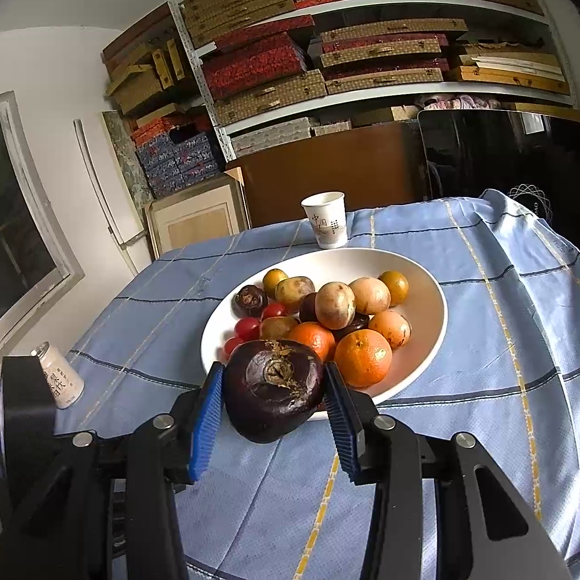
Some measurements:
Is there more horizontal room between the white bowl at (424, 309) and the left edge of the photo than between it and the right edge?
yes
If this photo were flipped vertically, which side of the tomato at (246, 328) would the white can at (67, 385) appear on, left or right?
left
Of the tomato at (246, 328) and the round tan fruit at (335, 298), how many sit further right in the photo than the round tan fruit at (335, 298): one or none?
none
From this camera angle, which side of the white can at (67, 385) should you avoid searching to find the round tan fruit at (335, 298): right or left?
left
To push the white bowl at (424, 309) off the farther of the photo's left and right edges, which side of it do I poke, left or right?
right
